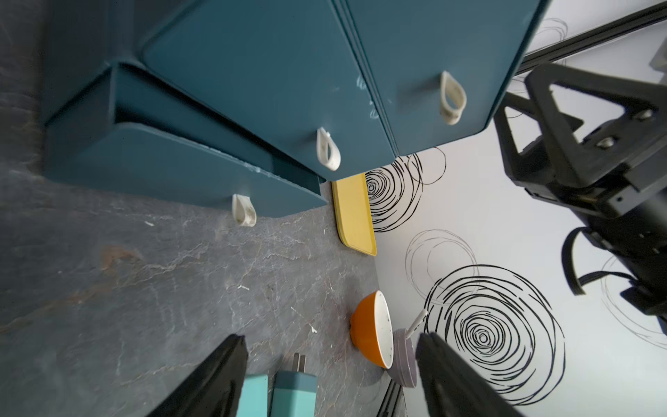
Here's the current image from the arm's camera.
side offset from the jaws to the orange cup (centimetres; use signs: + is right) ... 6
forward reach from the gripper tips to the orange cup (centimetres) ... 18
